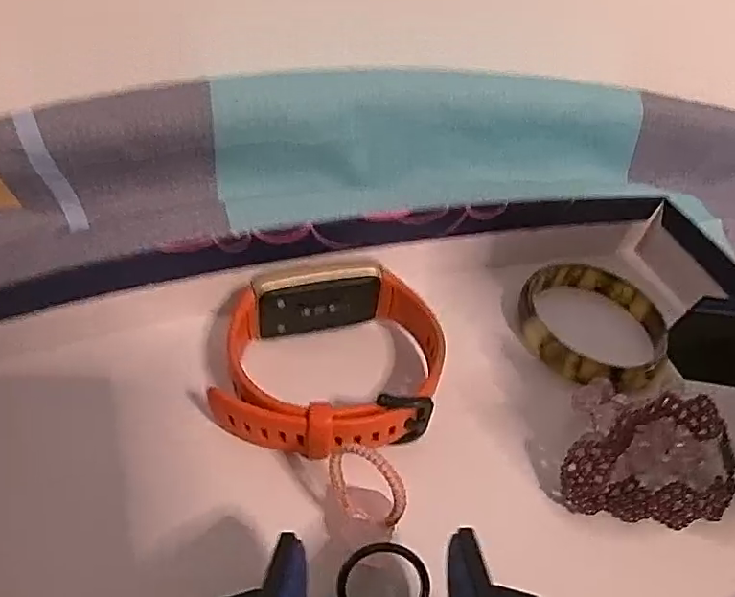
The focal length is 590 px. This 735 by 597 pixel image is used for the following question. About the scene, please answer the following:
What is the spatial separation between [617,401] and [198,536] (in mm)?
129

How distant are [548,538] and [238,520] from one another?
3.38 inches

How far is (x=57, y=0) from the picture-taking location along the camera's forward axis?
0.22 metres

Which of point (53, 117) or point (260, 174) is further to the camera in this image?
point (260, 174)

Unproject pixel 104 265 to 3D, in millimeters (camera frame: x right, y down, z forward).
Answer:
(-85, -13, 179)

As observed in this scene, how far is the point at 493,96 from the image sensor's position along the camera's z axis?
302 mm

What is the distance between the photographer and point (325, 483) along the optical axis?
15.6 cm

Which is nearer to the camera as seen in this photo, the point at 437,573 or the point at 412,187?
the point at 437,573

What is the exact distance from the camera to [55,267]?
0.17m

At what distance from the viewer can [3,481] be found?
0.14 meters

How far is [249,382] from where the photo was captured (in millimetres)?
159

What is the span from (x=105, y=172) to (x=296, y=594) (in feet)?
0.74

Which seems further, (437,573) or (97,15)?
(97,15)

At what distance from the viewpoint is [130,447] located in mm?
157

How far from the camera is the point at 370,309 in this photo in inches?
7.76

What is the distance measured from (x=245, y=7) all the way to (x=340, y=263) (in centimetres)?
14.9

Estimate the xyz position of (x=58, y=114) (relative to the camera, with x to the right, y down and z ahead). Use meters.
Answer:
(-0.141, -0.091, 0.239)

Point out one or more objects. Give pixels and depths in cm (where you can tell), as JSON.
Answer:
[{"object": "orange watch", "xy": [331, 365], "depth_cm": 18.8}, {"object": "charm", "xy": [359, 514], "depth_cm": 14.7}, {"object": "purple beaded bracelet", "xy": [647, 494]}, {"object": "tortoiseshell bangle", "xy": [594, 365]}]
